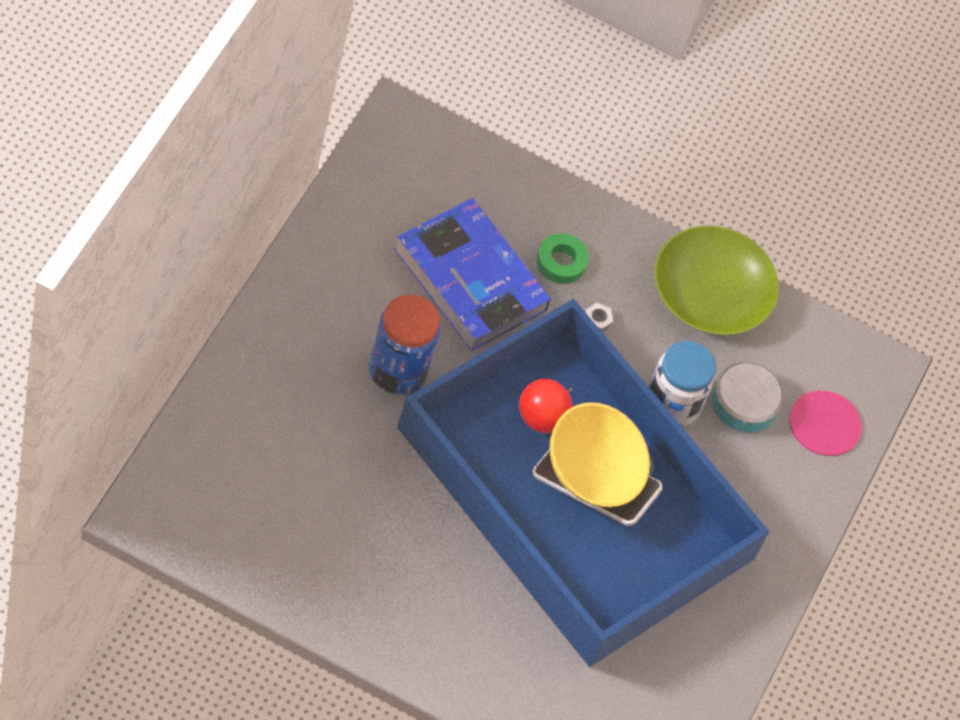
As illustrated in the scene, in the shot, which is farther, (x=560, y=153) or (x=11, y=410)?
(x=560, y=153)

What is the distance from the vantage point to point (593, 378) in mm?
4001

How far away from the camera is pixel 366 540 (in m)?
3.842

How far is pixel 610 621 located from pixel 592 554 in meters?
0.089

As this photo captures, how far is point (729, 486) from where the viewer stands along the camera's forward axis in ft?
12.705

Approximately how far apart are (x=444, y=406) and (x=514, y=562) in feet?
0.755

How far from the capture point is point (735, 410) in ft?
13.038

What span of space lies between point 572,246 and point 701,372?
0.270 metres

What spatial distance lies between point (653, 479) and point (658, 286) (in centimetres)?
28.5

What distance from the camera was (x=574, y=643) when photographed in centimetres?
380.8

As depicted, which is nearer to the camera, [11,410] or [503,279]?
[503,279]

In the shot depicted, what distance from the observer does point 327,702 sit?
468.7cm

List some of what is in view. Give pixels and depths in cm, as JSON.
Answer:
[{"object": "jar", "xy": [684, 380], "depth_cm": 390.5}]

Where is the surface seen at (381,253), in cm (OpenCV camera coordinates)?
(-12.3, -13.3, 404.5)

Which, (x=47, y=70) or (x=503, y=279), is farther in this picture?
(x=47, y=70)

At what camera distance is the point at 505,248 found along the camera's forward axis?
404.3cm

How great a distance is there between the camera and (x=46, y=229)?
5006 mm

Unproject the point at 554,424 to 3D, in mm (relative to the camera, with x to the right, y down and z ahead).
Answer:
(89, 77, 3887)
